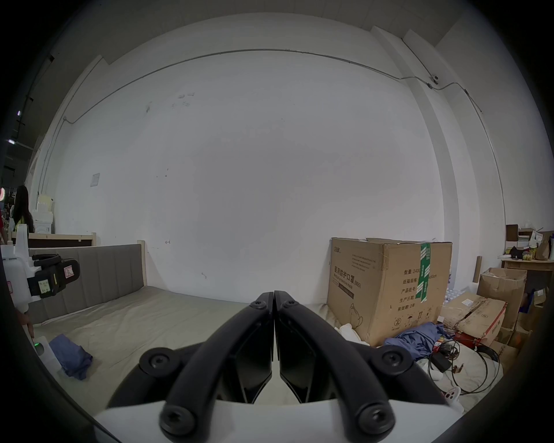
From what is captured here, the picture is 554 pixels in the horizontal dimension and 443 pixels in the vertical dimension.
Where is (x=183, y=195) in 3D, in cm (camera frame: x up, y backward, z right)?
(20.6, -114.3, -72.9)

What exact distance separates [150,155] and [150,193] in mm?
394

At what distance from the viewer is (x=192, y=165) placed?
1.16 m

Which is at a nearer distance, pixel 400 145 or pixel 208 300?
pixel 208 300

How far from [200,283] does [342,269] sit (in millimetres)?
1003

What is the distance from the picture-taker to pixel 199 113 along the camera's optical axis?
3.909 ft

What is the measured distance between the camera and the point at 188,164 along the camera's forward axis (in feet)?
3.80

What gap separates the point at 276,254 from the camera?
112.9 cm

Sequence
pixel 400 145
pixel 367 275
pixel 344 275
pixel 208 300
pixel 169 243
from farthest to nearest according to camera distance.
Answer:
pixel 400 145
pixel 169 243
pixel 208 300
pixel 344 275
pixel 367 275

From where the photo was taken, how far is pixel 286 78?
1.23 metres

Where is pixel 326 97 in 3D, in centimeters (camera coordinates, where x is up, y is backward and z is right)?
(117.0, -121.5, 46.8)

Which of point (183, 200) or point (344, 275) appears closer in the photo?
point (344, 275)

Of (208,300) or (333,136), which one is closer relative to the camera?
(208,300)

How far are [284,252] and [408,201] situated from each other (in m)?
1.19

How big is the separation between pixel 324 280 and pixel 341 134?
46.57 inches

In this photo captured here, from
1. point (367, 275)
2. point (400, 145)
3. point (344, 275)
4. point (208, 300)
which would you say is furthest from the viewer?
point (400, 145)

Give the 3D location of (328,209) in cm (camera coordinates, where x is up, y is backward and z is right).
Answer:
(8.8, -115.5, 37.2)

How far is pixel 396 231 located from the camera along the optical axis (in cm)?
114.6

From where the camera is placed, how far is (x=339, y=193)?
116.3cm

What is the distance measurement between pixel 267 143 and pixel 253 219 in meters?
0.60

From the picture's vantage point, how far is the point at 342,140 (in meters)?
1.19

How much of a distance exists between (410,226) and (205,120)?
2.05 m

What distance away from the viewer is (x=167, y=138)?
3.845 ft
